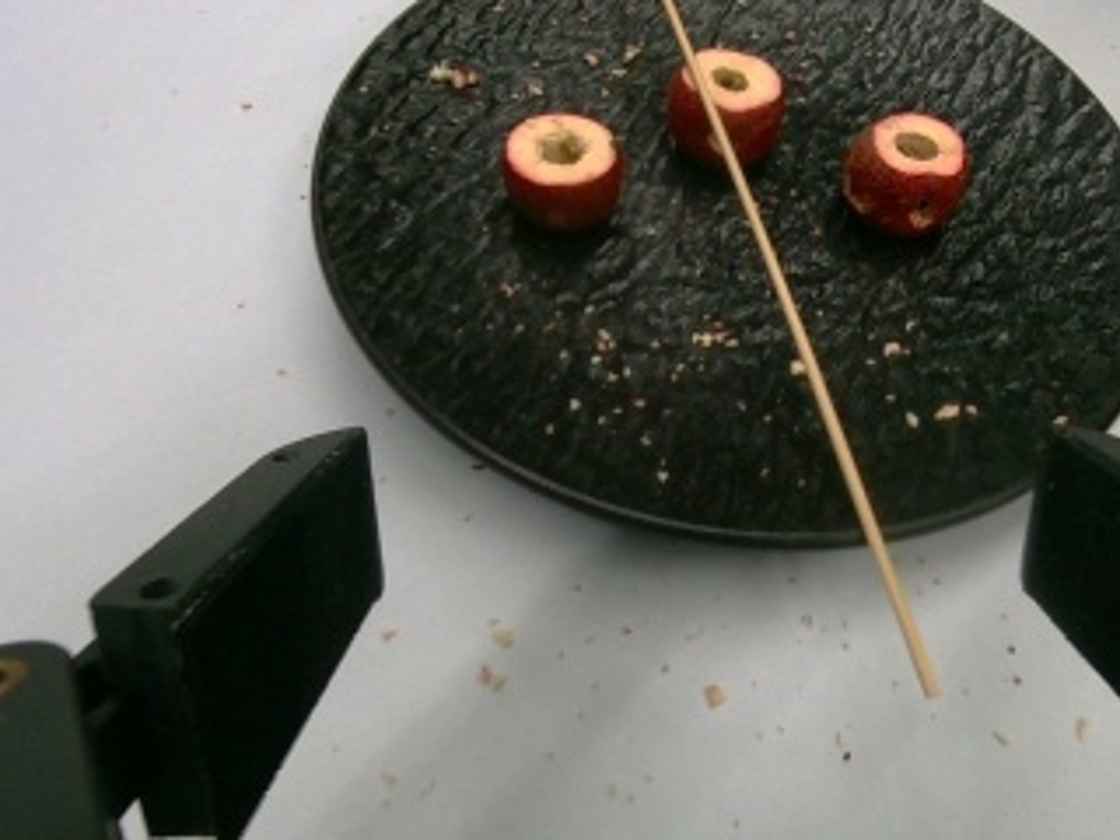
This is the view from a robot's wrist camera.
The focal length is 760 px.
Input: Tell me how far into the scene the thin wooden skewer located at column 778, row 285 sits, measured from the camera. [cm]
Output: 18.5
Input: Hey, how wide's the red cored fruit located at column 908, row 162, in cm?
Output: 2.8
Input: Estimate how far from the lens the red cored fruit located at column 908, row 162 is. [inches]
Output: 7.2
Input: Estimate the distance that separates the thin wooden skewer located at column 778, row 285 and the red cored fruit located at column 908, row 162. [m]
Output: 0.043
